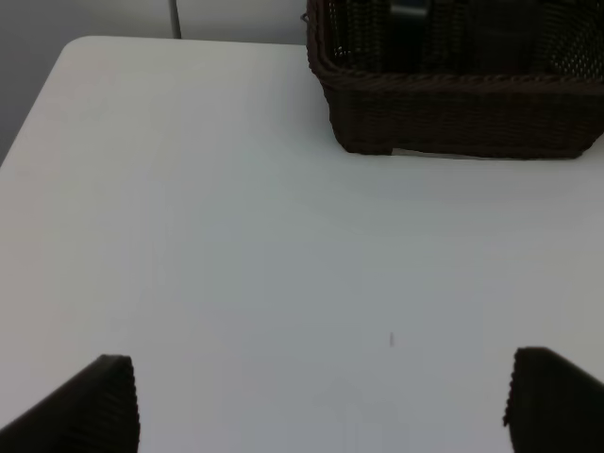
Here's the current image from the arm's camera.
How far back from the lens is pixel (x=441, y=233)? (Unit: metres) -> Looks like 0.483 m.
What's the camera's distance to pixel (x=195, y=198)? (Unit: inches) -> That's 19.7 in.
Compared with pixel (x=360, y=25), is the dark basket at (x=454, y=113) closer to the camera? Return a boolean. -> True
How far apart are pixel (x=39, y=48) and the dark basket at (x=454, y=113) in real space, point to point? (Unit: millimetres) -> ~502 mm
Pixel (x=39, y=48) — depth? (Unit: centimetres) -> 68.9 cm from the camera.
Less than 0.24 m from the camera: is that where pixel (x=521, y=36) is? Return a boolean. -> False
